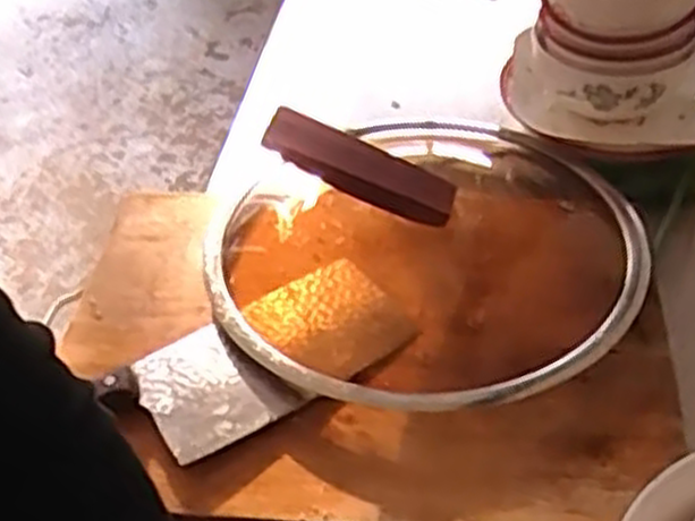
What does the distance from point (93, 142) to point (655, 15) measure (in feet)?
5.201

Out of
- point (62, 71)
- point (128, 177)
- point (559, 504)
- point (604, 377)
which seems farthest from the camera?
point (62, 71)

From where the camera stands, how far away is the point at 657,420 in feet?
1.962

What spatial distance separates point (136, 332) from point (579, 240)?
0.353 meters

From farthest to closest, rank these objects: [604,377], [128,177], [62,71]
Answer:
1. [62,71]
2. [128,177]
3. [604,377]

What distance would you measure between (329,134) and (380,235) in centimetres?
9.6

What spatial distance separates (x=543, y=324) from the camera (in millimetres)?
661

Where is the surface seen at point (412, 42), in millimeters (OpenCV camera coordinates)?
(79, -268, 1116)

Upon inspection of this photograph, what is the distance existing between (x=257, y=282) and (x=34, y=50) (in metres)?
1.872

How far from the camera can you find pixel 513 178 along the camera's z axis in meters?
0.795

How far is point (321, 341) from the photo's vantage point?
2.146 feet

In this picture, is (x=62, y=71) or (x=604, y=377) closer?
(x=604, y=377)

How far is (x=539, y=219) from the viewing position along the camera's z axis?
736mm

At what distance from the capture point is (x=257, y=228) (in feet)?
2.835

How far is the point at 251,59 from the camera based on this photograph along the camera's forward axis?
2274 mm

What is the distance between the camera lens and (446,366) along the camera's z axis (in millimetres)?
634

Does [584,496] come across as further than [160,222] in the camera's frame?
No

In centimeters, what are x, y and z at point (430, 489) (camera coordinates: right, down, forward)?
(5.3, 14.6, 58.0)

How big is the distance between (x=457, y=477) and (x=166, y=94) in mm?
1809

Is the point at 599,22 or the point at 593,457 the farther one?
the point at 599,22

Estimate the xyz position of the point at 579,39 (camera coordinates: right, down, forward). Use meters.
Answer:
(0.195, -0.186, 0.766)

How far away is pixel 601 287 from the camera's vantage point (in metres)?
0.697

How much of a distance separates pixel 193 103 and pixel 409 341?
66.21 inches
